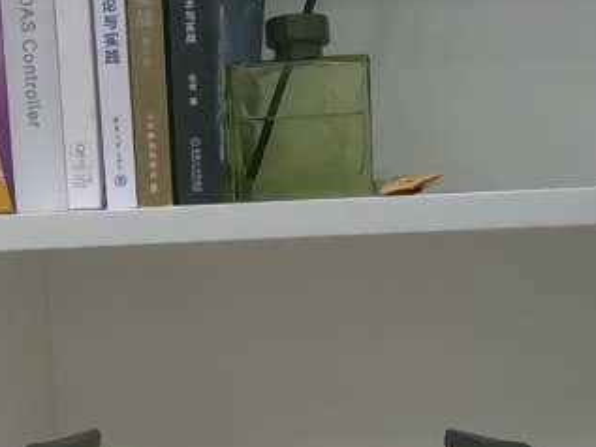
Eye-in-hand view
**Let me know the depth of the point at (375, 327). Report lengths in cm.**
60.3 centimetres.

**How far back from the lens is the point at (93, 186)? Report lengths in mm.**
406 millimetres.

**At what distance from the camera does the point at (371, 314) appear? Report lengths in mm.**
603 millimetres.

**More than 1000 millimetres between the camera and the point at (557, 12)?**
No.

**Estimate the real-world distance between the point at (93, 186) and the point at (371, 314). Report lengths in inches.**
11.0 inches.

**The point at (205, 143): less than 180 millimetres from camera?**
No.

